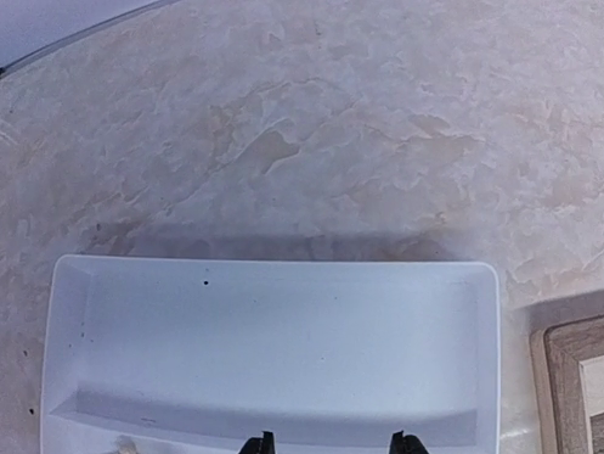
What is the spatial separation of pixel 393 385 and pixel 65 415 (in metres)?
0.208

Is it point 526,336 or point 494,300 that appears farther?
point 526,336

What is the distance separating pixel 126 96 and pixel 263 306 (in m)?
0.212

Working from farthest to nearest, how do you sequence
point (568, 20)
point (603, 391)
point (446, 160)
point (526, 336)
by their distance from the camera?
point (568, 20), point (446, 160), point (526, 336), point (603, 391)

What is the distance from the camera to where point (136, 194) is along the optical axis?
11.66 inches

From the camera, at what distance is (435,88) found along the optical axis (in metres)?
0.290

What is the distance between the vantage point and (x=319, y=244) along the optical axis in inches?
10.43

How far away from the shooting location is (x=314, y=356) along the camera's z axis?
0.793ft

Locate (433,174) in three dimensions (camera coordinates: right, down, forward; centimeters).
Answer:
(8.5, -3.4, 26.9)

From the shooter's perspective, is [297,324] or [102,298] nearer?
[297,324]

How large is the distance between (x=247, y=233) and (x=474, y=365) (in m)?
0.162

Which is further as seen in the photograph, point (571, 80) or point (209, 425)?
point (571, 80)

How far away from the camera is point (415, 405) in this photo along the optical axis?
0.224 m

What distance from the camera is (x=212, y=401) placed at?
9.48 inches

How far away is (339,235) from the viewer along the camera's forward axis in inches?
10.44

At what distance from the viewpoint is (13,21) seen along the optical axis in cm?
34.8

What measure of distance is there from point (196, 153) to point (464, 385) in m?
0.234

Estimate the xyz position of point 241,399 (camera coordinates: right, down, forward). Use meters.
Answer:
(-0.037, 0.102, 0.239)

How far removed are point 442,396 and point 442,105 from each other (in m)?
0.194

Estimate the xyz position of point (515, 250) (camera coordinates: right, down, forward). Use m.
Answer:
(0.133, 0.014, 0.246)

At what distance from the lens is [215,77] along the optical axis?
320mm

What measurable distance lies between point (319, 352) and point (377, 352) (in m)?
0.034

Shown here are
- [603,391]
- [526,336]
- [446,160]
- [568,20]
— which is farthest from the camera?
[568,20]
